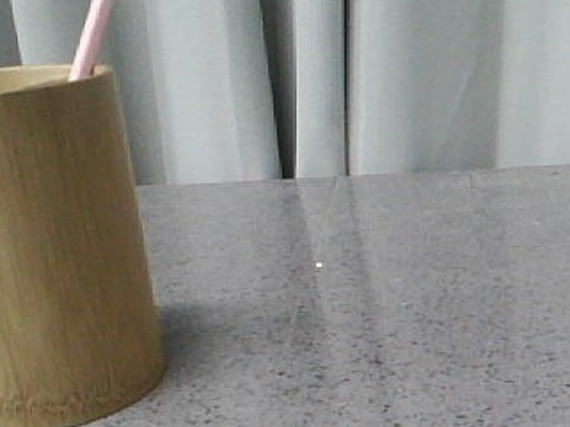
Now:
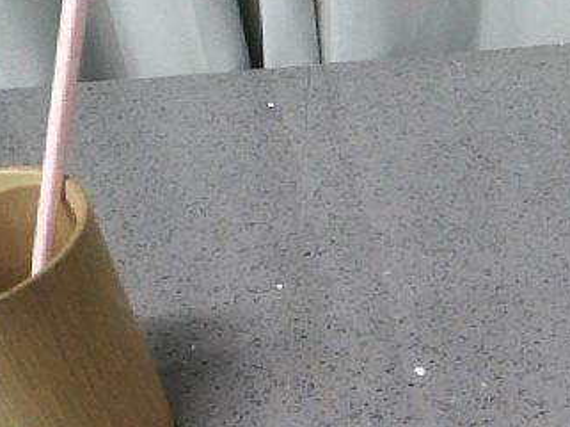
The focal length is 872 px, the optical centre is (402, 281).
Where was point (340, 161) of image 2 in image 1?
[357, 222]
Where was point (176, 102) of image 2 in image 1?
[209, 194]
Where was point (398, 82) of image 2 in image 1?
[417, 182]
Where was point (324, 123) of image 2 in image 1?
[345, 203]
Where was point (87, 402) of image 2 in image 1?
[78, 250]
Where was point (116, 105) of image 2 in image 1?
[152, 196]
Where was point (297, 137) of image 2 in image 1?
[318, 210]
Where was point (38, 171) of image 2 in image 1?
[70, 63]
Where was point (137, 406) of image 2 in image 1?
[128, 290]
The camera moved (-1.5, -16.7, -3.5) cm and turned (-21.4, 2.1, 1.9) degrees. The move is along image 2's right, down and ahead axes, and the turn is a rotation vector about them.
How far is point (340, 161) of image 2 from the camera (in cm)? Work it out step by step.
Same point in image 1: (357, 222)
Lens distortion: small
Corrected for the turn = (357, 222) rotated by (21.4, -2.1, -1.9) degrees = (310, -129)
Disparity in y = -129 - 161 = -290 px
Pixels from centre = -129 - 281 = -410 px
Depth = (focal length * move down - pixels from centre * move ahead) / disparity = (872 * (-16.7) - (-410) * (-3.5)) / (-290) = (-14562.4 - 1435) / (-290) = -15997.4 / (-290) = 55.2 cm
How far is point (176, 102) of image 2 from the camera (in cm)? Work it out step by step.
Same point in image 1: (209, 194)
Lens distortion: small
Corrected for the turn = (209, 194) rotated by (21.4, -2.1, -1.9) degrees = (141, -160)
Disparity in y = -160 - 102 = -262 px
Pixels from centre = -160 - 281 = -441 px
Depth = (focal length * move down - pixels from centre * move ahead) / disparity = (872 * (-16.7) - (-441) * (-3.5)) / (-262) = (-14562.4 - 1543.5) / (-262) = -16105.9 / (-262) = 61.5 cm
